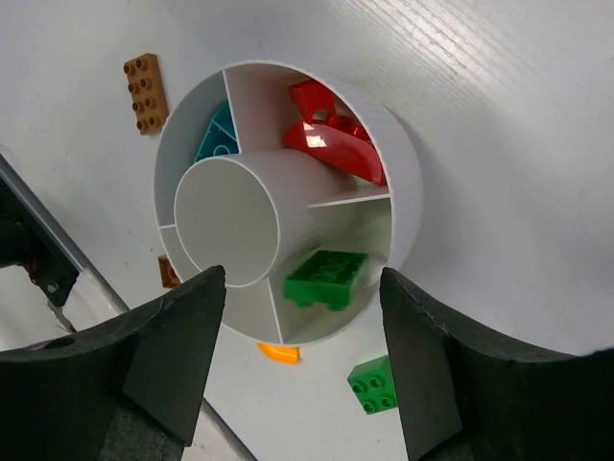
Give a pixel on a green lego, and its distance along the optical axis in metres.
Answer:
(326, 279), 0.183 metres

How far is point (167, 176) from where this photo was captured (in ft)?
0.745

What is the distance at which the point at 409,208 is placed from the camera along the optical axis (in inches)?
7.06

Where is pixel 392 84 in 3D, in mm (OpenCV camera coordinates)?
(49, -91, 239)

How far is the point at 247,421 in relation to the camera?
1.228ft

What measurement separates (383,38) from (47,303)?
54.7cm

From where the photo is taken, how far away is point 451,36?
0.218 metres

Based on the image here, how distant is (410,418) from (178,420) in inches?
2.44

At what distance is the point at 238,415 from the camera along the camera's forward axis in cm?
37.9

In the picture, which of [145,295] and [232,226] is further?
[145,295]

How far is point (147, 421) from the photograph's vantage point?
0.269 ft

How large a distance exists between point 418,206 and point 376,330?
12.1cm

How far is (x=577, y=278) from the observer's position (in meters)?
0.217

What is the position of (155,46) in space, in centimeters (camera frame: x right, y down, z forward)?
(-13.6, -15.5, 32.0)

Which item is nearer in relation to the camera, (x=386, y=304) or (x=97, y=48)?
(x=386, y=304)

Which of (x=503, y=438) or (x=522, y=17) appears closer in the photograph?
(x=503, y=438)

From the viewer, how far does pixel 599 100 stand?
0.194 metres

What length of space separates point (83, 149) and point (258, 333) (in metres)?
0.311
